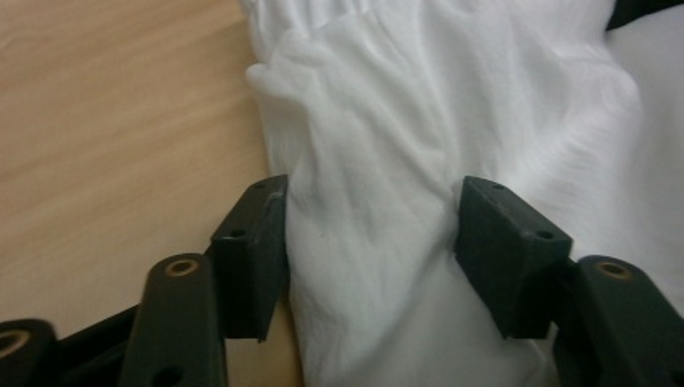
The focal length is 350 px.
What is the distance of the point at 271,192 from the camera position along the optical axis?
9.0 cm

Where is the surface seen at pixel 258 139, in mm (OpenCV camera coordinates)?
(-31, -21, 132)

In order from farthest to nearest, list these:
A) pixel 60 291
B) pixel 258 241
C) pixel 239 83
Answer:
1. pixel 239 83
2. pixel 60 291
3. pixel 258 241

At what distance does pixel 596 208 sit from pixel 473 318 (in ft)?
0.18

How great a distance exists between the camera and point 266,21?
0.13m

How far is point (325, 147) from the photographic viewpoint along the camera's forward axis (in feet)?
0.33

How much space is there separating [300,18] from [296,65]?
0.080ft

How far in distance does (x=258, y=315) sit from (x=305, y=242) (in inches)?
0.92

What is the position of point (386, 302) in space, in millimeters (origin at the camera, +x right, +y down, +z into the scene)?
(11, 27, 87)

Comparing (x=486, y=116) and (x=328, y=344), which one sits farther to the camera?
(x=486, y=116)

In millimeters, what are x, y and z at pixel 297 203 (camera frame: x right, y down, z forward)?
(-12, 3, 97)

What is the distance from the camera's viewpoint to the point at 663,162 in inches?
4.76

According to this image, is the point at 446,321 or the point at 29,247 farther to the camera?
the point at 29,247

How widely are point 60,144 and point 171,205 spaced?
0.05 m

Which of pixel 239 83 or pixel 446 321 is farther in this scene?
pixel 239 83

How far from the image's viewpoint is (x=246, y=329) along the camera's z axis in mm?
76

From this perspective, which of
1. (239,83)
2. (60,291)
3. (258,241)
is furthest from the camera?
(239,83)

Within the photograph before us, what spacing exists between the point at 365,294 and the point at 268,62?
85mm

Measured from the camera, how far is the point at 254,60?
0.15 m

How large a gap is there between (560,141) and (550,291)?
0.07m

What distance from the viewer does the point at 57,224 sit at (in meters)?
0.12

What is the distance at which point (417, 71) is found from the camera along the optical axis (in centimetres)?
12.3

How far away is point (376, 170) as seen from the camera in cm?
10.0
